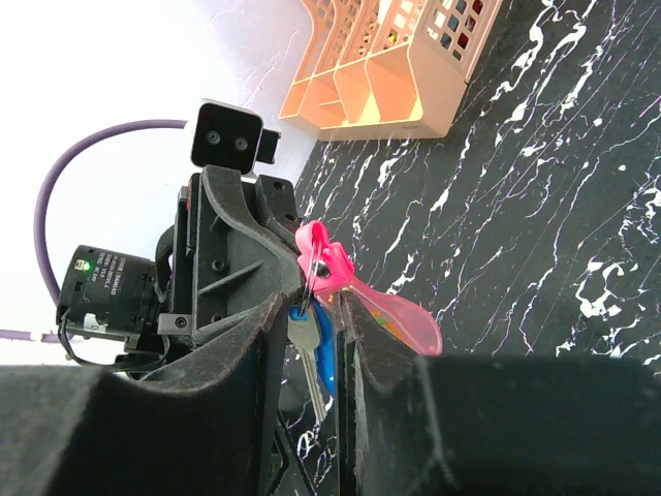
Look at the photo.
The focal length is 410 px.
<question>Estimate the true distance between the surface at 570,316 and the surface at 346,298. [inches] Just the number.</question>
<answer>8.9</answer>
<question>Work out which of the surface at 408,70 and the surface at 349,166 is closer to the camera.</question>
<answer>surface at 408,70</answer>
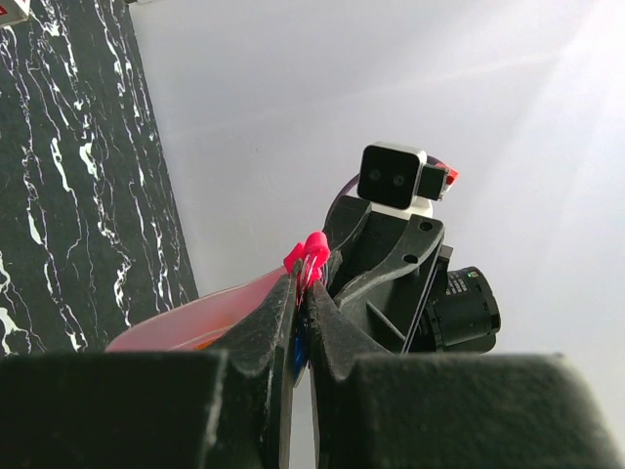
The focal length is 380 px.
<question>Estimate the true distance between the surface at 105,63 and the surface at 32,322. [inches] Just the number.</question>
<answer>14.7</answer>
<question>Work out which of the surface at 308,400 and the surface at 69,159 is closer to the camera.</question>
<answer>surface at 69,159</answer>
